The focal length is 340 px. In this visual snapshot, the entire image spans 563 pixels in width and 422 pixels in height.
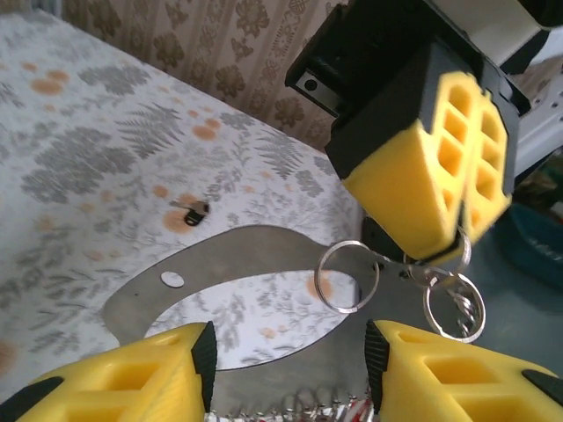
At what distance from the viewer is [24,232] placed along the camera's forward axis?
34.4 centimetres

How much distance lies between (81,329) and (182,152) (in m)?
0.30

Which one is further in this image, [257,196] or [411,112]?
[257,196]

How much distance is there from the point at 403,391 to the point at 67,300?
0.34m

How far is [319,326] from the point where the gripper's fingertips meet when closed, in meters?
0.34

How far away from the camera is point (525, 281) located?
0.70 metres

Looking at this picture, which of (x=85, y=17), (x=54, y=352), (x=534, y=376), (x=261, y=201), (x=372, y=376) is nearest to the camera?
(x=534, y=376)

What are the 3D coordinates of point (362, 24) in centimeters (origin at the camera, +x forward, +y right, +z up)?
(13.0, 3.0, 7.2)

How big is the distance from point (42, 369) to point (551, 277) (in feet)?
2.79

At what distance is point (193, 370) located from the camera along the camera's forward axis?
0.244ft

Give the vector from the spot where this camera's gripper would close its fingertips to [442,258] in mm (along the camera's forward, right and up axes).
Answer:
(11, 47, 20)

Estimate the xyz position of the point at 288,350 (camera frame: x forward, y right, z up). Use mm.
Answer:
(375, 4, -153)

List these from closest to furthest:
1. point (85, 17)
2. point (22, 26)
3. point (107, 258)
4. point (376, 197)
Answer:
point (376, 197) → point (107, 258) → point (22, 26) → point (85, 17)

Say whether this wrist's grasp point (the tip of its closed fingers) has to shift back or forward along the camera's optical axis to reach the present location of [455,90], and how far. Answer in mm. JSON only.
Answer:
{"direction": "forward", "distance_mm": 22}

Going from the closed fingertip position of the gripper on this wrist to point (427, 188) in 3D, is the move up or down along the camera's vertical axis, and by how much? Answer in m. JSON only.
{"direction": "up", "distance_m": 0.041}

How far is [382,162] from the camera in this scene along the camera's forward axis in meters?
0.11

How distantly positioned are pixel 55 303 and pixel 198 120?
394 millimetres

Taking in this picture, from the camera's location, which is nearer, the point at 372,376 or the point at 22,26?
the point at 372,376

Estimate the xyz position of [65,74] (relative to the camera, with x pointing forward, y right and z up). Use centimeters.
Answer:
(54.9, -35.4, 22.2)

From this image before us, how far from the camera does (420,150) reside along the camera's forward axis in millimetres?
101

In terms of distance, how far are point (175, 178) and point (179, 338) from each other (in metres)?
0.43

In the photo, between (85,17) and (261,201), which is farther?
(85,17)

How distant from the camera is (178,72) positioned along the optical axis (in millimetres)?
739

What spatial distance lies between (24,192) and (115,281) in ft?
0.49

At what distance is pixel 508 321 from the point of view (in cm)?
58.0

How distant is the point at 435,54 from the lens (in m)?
0.11

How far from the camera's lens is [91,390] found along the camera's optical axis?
2.40 inches
